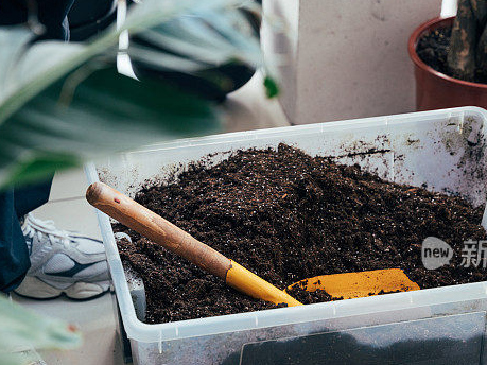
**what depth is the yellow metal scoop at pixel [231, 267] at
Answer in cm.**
165.3 centimetres

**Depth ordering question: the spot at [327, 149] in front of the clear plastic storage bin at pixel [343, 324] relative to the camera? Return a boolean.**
false

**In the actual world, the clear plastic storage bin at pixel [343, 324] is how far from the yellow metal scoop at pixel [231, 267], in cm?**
16.0 centimetres

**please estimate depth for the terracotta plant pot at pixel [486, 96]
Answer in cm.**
198.2 centimetres

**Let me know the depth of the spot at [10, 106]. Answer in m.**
1.002 metres

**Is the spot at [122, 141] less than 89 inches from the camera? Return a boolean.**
true

